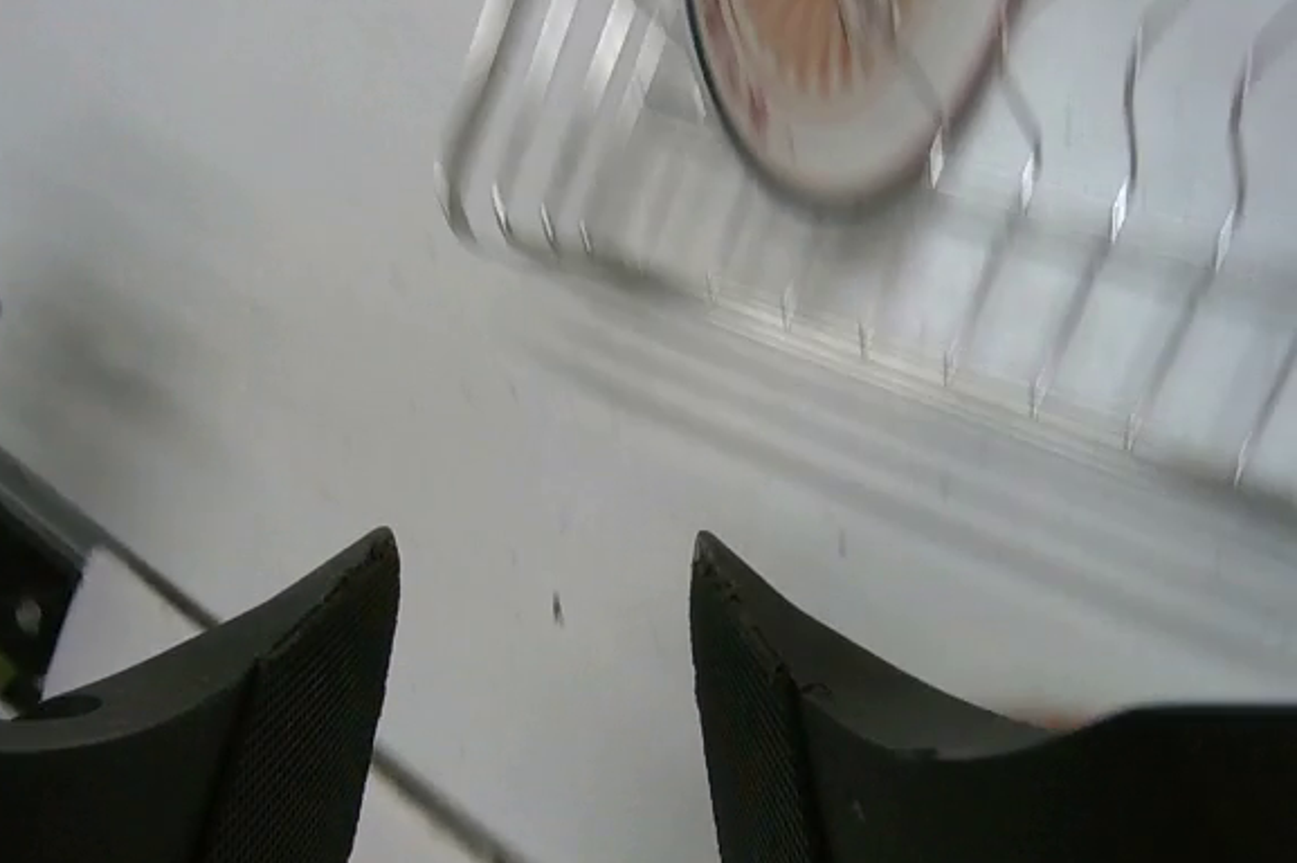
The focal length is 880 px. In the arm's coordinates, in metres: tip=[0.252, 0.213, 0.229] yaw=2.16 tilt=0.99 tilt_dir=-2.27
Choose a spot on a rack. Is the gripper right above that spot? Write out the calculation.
Rack: pixel (1080, 277)
Where the gripper would land: (776, 519)
Gap right in the picture ≈ 0.107 m
Gap up in the picture ≈ 0.086 m
Picture right, in the arm's axes = (cos(yaw), sin(yaw)) = (cos(2.16), sin(2.16)) = (-0.556, 0.831)
Picture up, in the arm's axes = (-sin(yaw), cos(yaw)) = (-0.831, -0.556)
Move = gap right × picture right + gap up × picture up = 0.107 × (-0.556, 0.831) + 0.086 × (-0.831, -0.556) = (-0.131, 0.041) m
New position = tip + move = (0.252, 0.213) + (-0.131, 0.041) = (0.121, 0.254) m
Length of the move = √((-0.131)² + 0.041²) = 0.137 m
Lined up (within 0.02 m)? 0.137 ≥ 0.02, so no
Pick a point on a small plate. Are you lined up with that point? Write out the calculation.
Small plate: pixel (900, 64)
Where the gripper would land: (776, 519)
Gap right in the picture ≈ 0.048 m
Gap up in the picture ≈ 0.173 m
Picture right, in the arm's axes = (cos(yaw), sin(yaw)) = (cos(2.16), sin(2.16)) = (-0.556, 0.831)
Picture up, in the arm's axes = (-sin(yaw), cos(yaw)) = (-0.831, -0.556)
Move = gap right × picture right + gap up × picture up = 0.048 × (-0.556, 0.831) + 0.173 × (-0.831, -0.556) = (-0.170, -0.056) m
New position = tip + move = (0.252, 0.213) + (-0.170, -0.056) = (0.082, 0.157) m
Length of the move = √((-0.170)² + (-0.056)²) = 0.179 m
Lined up (within 0.02 m)? 0.179 ≥ 0.02, so no
